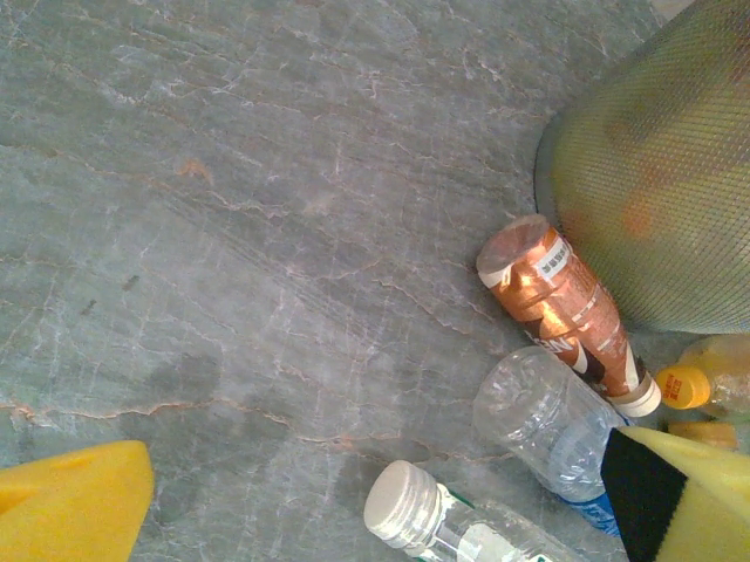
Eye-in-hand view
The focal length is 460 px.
To push the orange-capped bottle @ 687,385 off the nearer of the photo's left and right edges, which side of it do I poke, left or right?
left
Suppose an object were set at the exact midpoint of the copper-label bottle @ 556,299 and the orange-capped bottle @ 687,385. Would it show up right of the copper-label bottle @ 556,299 in the image?
yes
If the copper-label bottle @ 556,299 were pushed farther away from the gripper in the camera view, which side of the gripper would it end up on, right or left?
right
